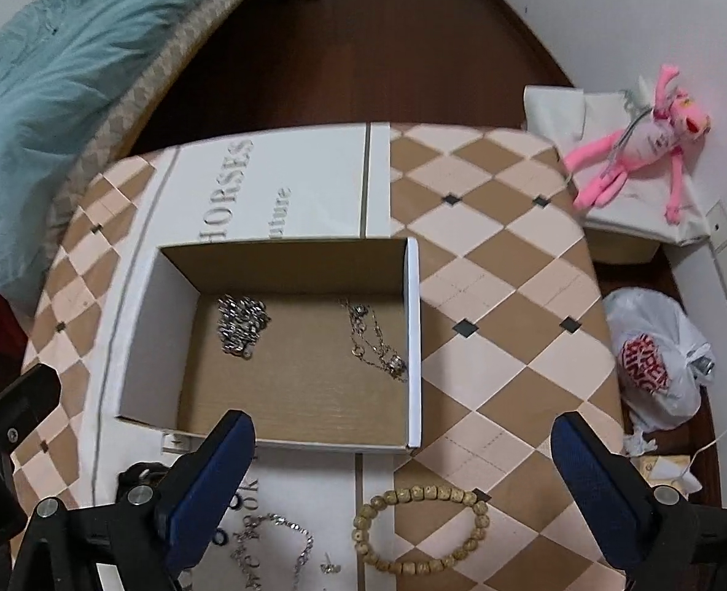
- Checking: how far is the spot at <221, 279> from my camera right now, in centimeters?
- 27.2 centimeters.
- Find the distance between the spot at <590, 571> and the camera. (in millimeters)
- 173 millimeters.
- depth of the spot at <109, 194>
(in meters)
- 0.376 meters.
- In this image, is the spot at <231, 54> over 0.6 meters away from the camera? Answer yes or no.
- Yes.
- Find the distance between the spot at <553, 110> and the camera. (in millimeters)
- 732 millimeters.
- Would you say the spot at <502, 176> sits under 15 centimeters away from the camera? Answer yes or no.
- No.
